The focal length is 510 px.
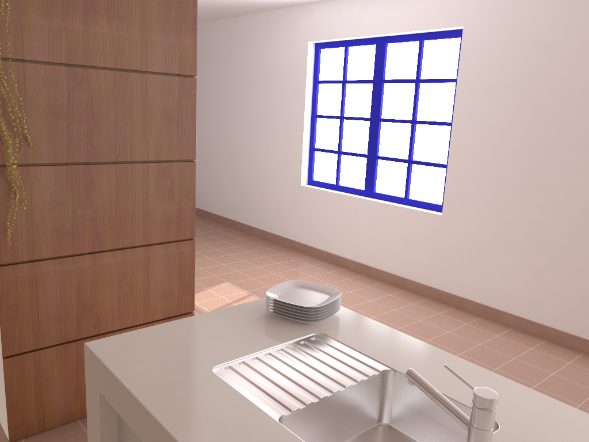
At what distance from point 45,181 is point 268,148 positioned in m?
3.73

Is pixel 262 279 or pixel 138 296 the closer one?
pixel 138 296

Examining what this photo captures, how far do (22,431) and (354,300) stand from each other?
2.54 meters

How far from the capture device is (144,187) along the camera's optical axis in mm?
2382

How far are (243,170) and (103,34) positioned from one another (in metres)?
3.99

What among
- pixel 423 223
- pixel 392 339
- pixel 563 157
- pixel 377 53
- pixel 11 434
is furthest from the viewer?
pixel 377 53

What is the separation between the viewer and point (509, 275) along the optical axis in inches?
146

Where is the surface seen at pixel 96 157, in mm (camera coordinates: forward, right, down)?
(2215, -858, -276)

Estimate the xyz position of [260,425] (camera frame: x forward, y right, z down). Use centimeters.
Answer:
(110, -7, 44)

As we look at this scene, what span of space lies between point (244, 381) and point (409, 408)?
445 millimetres

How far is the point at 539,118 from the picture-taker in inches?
135

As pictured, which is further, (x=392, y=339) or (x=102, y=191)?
(x=102, y=191)

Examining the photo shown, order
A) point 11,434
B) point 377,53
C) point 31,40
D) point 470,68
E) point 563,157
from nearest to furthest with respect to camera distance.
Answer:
point 31,40
point 11,434
point 563,157
point 470,68
point 377,53

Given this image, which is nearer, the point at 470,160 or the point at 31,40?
the point at 31,40

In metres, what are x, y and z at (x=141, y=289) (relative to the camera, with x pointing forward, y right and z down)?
(2.47, -0.74, 0.33)

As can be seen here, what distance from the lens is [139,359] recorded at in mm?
1353

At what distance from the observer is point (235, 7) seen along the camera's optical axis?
537 cm

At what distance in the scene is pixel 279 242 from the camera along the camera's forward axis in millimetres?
5703

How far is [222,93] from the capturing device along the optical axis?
629 centimetres

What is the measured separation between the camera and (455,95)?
158 inches

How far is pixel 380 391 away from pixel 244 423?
0.44 m

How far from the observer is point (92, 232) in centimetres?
226

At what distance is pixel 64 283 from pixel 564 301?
308 cm
